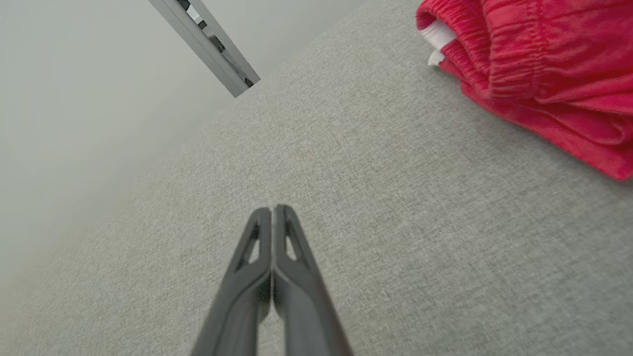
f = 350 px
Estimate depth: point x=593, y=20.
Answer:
12.2 centimetres
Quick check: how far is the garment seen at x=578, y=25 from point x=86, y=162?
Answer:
74.3 centimetres
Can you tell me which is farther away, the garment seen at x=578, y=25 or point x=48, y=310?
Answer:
Point x=48, y=310
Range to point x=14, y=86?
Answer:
50.4 centimetres
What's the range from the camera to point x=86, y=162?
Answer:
63.0 centimetres
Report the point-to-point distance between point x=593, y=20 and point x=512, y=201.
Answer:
7.0 centimetres
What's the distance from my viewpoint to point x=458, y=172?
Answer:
17.2 centimetres
